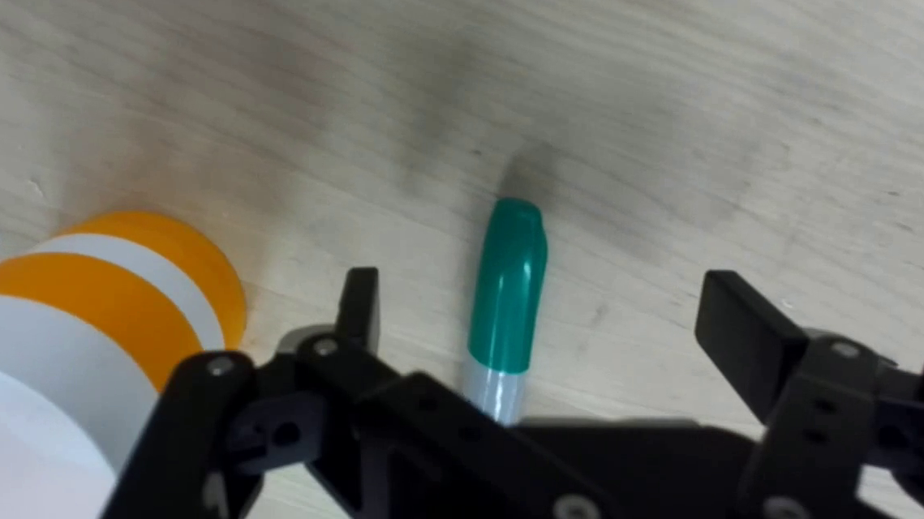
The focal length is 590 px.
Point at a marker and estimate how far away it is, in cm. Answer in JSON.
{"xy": [510, 276], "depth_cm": 17.1}
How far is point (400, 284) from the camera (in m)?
0.192
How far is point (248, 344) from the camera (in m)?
0.203
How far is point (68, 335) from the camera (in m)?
0.124
